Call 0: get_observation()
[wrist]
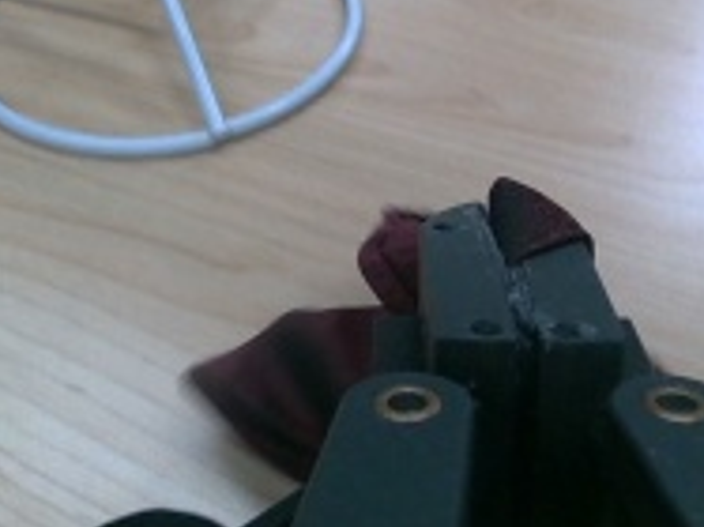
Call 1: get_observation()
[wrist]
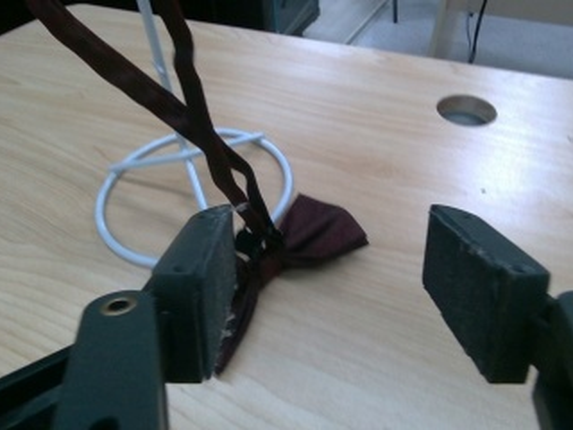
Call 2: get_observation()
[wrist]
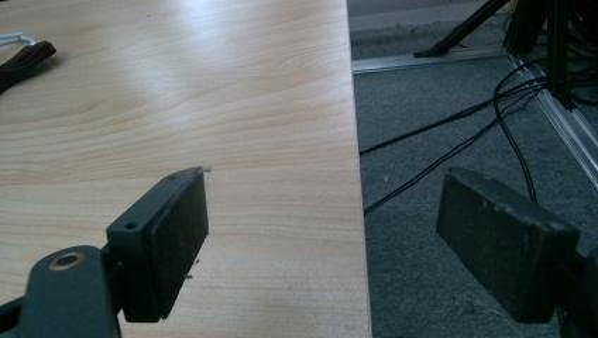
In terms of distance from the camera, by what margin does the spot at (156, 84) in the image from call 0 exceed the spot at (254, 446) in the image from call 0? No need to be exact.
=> 8 centimeters.
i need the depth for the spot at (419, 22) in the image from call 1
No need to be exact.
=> 190 centimeters.
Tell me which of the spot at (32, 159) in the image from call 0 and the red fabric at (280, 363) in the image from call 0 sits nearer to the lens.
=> The red fabric at (280, 363) in the image from call 0.
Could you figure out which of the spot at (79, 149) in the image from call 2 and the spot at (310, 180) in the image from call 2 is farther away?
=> The spot at (79, 149) in the image from call 2.
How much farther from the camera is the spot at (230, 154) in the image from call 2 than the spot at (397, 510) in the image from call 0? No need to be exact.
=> 12 centimeters.
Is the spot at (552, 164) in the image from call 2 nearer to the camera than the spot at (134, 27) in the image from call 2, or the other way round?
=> The spot at (134, 27) in the image from call 2.
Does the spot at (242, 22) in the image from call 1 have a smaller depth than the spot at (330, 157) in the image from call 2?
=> No.
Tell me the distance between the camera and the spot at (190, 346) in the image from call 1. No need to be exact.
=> 7 centimeters.
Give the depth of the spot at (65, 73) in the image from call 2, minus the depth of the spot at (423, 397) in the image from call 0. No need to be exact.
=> 22 centimeters.
